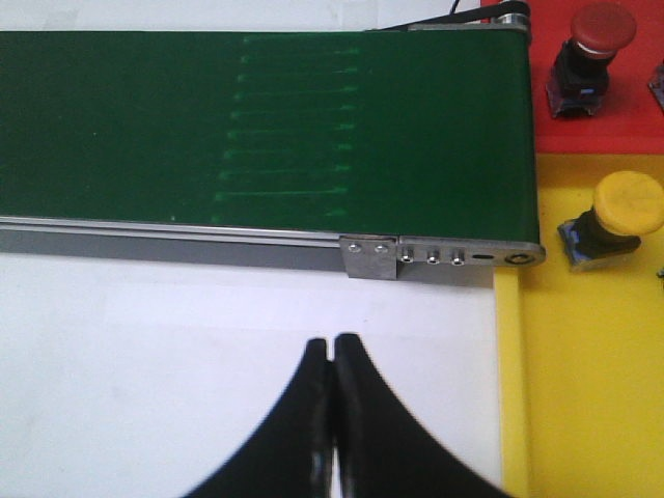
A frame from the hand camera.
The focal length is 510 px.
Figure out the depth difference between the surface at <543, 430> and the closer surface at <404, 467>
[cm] 23.8 cm
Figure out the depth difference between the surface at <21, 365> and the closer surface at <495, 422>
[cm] 4.9 cm
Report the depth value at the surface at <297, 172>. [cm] 31.4 cm
